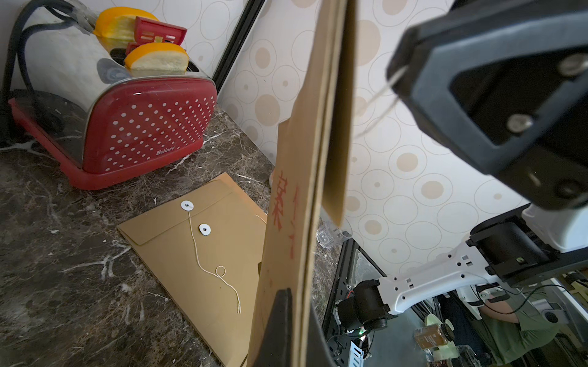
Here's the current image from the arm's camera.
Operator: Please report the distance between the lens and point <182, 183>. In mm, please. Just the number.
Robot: 462
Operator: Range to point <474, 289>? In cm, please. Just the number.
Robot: 38.5
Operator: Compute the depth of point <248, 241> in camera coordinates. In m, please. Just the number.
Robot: 0.481
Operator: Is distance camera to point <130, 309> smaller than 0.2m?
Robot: Nope
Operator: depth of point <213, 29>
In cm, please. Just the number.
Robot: 61.3
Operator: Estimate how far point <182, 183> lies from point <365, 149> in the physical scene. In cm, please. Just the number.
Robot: 54.2
